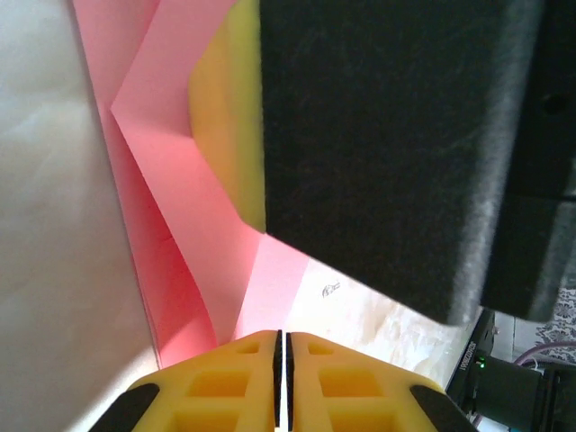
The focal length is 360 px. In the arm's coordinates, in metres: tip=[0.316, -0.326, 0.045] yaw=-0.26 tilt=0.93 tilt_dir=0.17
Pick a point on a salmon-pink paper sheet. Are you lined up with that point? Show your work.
Salmon-pink paper sheet: at (219, 283)
Where the gripper would land if lowered straight down: (217, 321)
Offset right in the picture ~ 0.001 m
Offset up in the picture ~ 0.012 m
Picture right, in the arm's axes = (cos(yaw), sin(yaw)) = (cos(-0.26), sin(-0.26)) = (0.966, -0.257)
Picture up, in the arm's axes = (-sin(yaw), cos(yaw)) = (0.257, 0.966)
Move = offset right * picture right + offset up * picture up = 0.001 * (0.966, -0.257) + 0.012 * (0.257, 0.966) = (0.004, 0.011) m
Goal = tip + move = (0.316, -0.326) + (0.004, 0.011) = (0.320, -0.315) m
Length of the move = sqrt(0.004**2 + 0.011**2) = 0.012 m
Lined up (within 0.02 m)? 0.012 < 0.02, so yes
